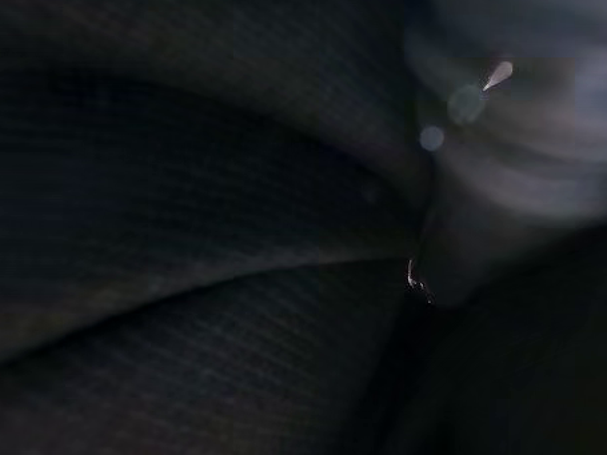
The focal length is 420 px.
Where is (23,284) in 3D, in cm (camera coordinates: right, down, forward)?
(-3.4, 0.7, 5.4)

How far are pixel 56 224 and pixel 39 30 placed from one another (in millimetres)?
27

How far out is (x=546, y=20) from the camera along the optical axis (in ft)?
0.201

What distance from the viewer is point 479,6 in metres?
0.064

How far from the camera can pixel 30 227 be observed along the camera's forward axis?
0.186ft

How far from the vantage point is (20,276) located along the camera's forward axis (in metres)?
0.054

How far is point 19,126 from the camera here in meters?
0.063

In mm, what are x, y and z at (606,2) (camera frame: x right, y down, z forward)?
(42, -31, 56)

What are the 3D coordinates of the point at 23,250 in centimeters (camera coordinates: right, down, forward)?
(-3.5, 0.3, 5.5)

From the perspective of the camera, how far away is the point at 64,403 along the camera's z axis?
0.058m

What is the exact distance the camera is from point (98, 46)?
62 mm

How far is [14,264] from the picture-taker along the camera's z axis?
5.4 cm

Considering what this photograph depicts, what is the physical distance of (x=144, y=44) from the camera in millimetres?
63
